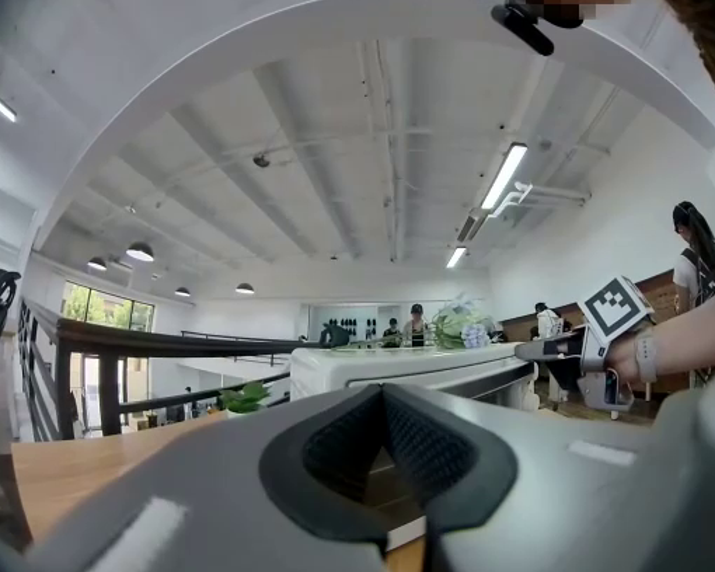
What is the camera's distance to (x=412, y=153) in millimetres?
2656

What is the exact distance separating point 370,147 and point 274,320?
17.268ft

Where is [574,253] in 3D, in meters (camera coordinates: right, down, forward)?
(3.515, -0.533, 2.399)

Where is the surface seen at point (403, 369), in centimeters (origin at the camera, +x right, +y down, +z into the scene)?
(4.8, 9.2, 21.7)

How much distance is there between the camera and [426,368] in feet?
0.755

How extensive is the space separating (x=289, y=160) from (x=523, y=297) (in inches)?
209.68

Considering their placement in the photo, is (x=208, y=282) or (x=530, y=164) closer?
(x=530, y=164)

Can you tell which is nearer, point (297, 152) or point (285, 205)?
point (297, 152)

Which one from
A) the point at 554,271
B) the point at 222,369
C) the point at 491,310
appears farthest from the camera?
the point at 222,369

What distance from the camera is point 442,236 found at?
4863 millimetres

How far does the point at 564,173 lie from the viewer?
81.23 inches

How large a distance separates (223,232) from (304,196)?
2.485m

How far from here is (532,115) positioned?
1.477 meters

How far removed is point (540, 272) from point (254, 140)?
5.611 m

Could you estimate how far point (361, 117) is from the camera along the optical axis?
87.85 inches

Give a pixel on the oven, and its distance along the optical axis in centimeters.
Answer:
(400, 365), 21.6 centimeters

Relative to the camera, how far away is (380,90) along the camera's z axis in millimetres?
1743

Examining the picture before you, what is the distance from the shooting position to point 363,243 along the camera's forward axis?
5.837 metres
